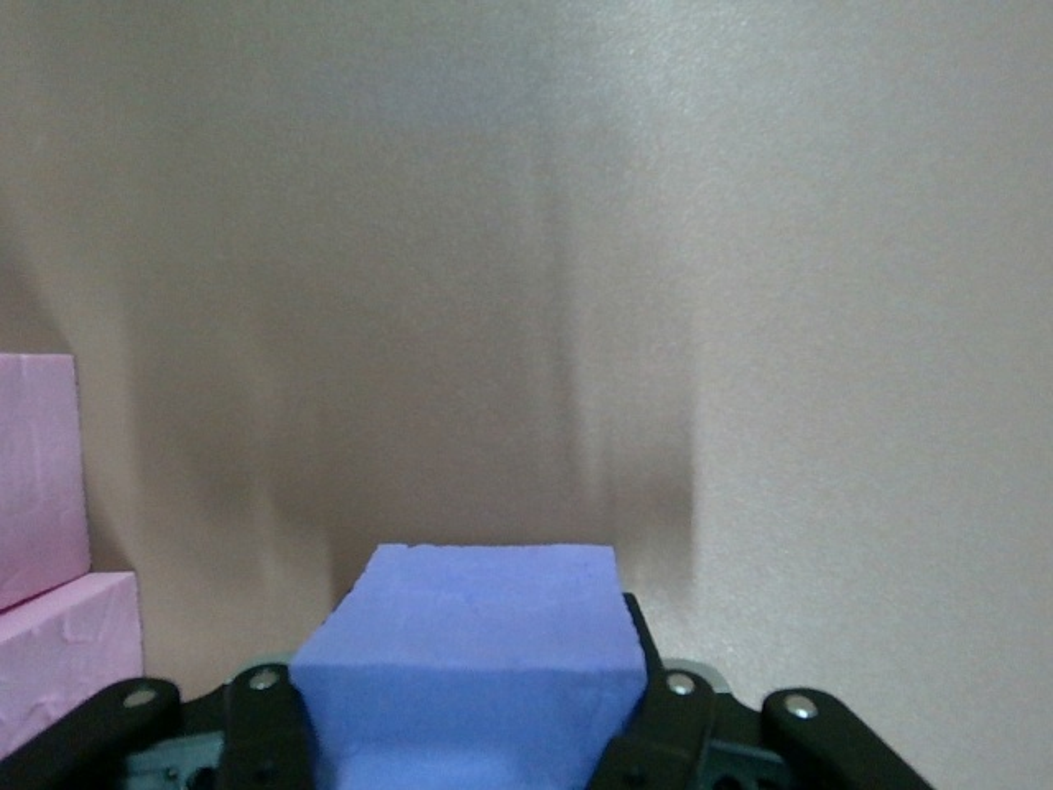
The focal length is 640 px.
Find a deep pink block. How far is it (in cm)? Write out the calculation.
Position in the image: (41, 473)
Endpoints: (45, 356), (45, 590)
Size in pixels = 590 - 356 = 234 px
Real size ≈ 5.8 cm
Distance from the camera = focal length * real size / size in pixels = 640 * 5.8 / 234 = 15.9 cm
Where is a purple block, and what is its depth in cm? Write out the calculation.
Position in the image: (469, 667)
Endpoints: (292, 667), (644, 667)
Size in pixels = 644 - 292 = 352 px
Real size ≈ 6.0 cm
Distance from the camera = focal length * real size / size in pixels = 640 * 6.0 / 352 = 10.9 cm
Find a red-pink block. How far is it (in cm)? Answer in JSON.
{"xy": [71, 641], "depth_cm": 14.9}
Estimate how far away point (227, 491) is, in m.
0.168
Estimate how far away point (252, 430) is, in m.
0.167
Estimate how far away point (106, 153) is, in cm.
16.4
